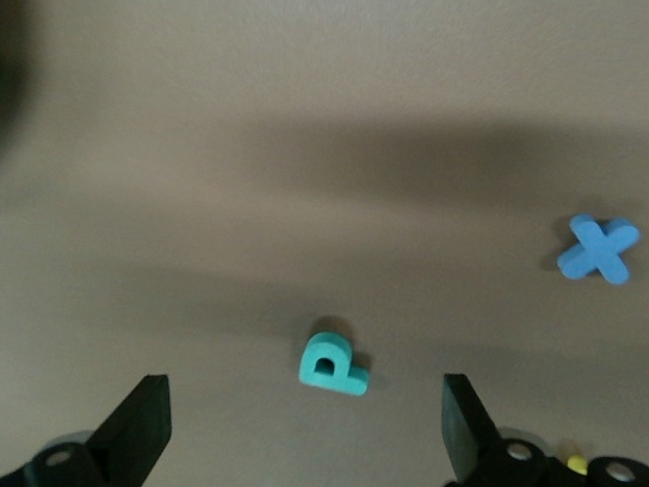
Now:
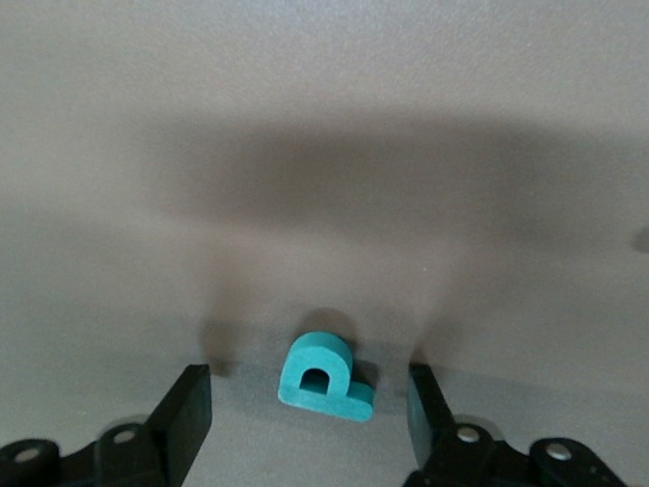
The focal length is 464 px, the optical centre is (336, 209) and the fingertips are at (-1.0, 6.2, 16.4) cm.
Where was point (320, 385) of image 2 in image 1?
[328, 370]
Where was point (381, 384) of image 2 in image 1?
[373, 368]
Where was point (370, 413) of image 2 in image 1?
[365, 389]
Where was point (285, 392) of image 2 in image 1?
[304, 375]
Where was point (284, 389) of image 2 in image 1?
[303, 373]
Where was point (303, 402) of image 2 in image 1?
[317, 382]
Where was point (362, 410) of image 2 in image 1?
[358, 386]
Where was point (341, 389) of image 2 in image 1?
[343, 372]
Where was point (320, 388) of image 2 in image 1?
[328, 372]
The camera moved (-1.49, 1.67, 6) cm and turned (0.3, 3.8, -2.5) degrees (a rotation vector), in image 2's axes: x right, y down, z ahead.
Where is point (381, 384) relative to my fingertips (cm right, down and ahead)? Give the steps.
Same point in image 1: (373, 368)
Lens distortion: small
Corrected for the turn = (373, 368) rotated by (-0.3, -3.8, 2.5) degrees = (335, 371)
Shift in x = 335 − 381 = -46 px
Pixels from centre = 335 − 336 = -1 px
Depth = (focal length × move right − pixels from centre × move ahead) ÷ shift = (464 × (-1.49) − (-1) × 6) ÷ (-46) = (-691.36 − (-6)) ÷ (-46) = -685.36 ÷ (-46) = 14.9 cm
Right of the camera = (x − centre x) × depth ÷ focal length = (381 − 336) × 14.9 ÷ 464 = 1.4 cm
Down from the camera = (y − centre y) × depth ÷ focal length = (384 − 209) × 14.9 ÷ 464 = 5.6 cm
From the fingertips = (right, down, depth) − fingertips = (1.4, 5.6, 14.9) − (-1.0, 6.2, 16.4) = (2.4, -0.6, -1.5) cm
Between the fingers? maybe
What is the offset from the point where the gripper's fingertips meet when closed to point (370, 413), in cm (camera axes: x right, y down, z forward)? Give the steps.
Same point in image 1: (365, 389)
Lens distortion: small
Corrected for the turn = (365, 389) rotated by (-0.3, -3.8, 2.5) degrees = (326, 392)
Shift in x = 326 − 370 = -44 px
Pixels from centre = 326 − 336 = -10 px
Depth = (focal length × move right − pixels from centre × move ahead) ÷ shift = (464 × (-1.49) − (-10) × 6) ÷ (-44) = (-691.36 − (-60)) ÷ (-44) = -631.36 ÷ (-44) = 14.3 cm
Right of the camera = (x − centre x) × depth ÷ focal length = (370 − 336) × 14.3 ÷ 464 = 1.0 cm
Down from the camera = (y − centre y) × depth ÷ focal length = (413 − 209) × 14.3 ÷ 464 = 6.3 cm
From the fingertips = (right, down, depth) − fingertips = (1.0, 6.3, 14.3) − (-1.0, 6.2, 16.4) = (2.0, 0.1, -2.1) cm
Between the fingers? maybe
